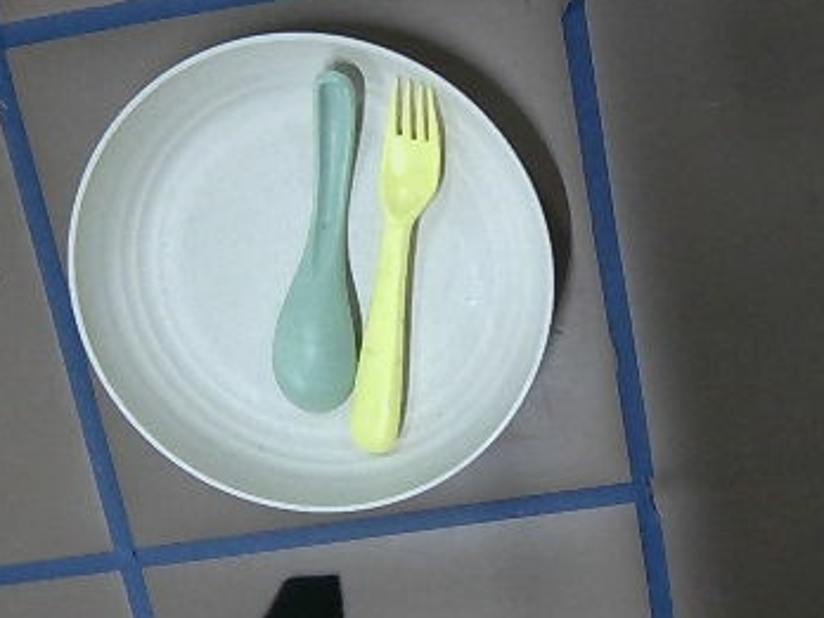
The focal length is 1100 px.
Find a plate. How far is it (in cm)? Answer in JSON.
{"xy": [192, 202], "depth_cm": 47.0}
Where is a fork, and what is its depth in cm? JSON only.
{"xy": [413, 131], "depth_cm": 44.8}
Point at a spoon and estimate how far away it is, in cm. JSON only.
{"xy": [313, 332], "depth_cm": 46.8}
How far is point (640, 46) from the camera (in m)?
0.45
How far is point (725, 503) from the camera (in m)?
0.49
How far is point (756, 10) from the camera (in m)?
0.44
